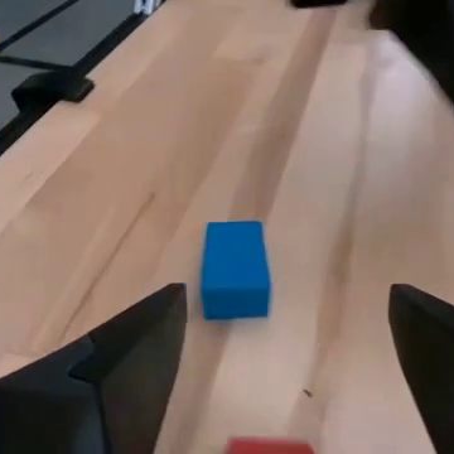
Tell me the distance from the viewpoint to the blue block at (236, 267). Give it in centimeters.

That's 18 cm.

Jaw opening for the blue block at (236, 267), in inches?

Around 1 in, I'd say.

